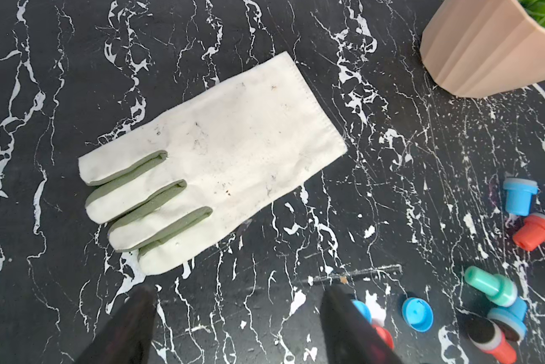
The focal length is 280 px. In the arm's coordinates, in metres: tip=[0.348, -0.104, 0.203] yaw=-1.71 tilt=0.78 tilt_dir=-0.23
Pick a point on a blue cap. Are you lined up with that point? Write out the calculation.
Blue cap: pixel (416, 312)
Going straight down, the gripper lands at: (223, 259)
Gap right in the image: about 0.187 m
Gap up in the image: about -0.046 m
Image right, in the arm's axes = (cos(yaw), sin(yaw)) = (cos(-1.71), sin(-1.71)) = (-0.139, -0.990)
Image up, in the arm's axes = (-sin(yaw), cos(yaw)) = (0.990, -0.139)
Move = gap right * image right + gap up * image up = 0.187 * (-0.139, -0.990) + (-0.046) * (0.990, -0.139) = (-0.072, -0.179) m
New position = tip + move = (0.348, -0.104) + (-0.072, -0.179) = (0.276, -0.283) m
Length of the move = sqrt((-0.072)^2 + (-0.179)^2) = 0.193 m
Lined up (within 0.02 m)? 0.193 >= 0.02, so no
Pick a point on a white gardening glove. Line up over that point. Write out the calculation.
White gardening glove: pixel (191, 173)
Going straight down, the gripper lands at: (223, 259)
Gap right in the image: about -0.033 m
Gap up in the image: about 0.076 m
Image right, in the arm's axes = (cos(yaw), sin(yaw)) = (cos(-1.71), sin(-1.71)) = (-0.139, -0.990)
Image up, in the arm's axes = (-sin(yaw), cos(yaw)) = (0.990, -0.139)
Move = gap right * image right + gap up * image up = -0.033 * (-0.139, -0.990) + 0.076 * (0.990, -0.139) = (0.080, 0.022) m
New position = tip + move = (0.348, -0.104) + (0.080, 0.022) = (0.428, -0.082) m
Length of the move = sqrt(0.080^2 + 0.022^2) = 0.083 m
Already lined up (within 0.02 m)? 0.083 >= 0.02, so no
